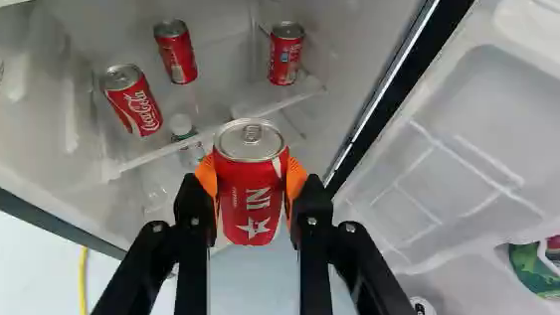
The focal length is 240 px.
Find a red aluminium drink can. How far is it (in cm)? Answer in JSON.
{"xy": [124, 82], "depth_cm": 30.6}
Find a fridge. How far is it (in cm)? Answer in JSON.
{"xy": [420, 107], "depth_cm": 24.6}
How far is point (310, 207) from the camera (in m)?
0.133
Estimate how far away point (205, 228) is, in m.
0.125
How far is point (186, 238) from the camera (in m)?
0.119
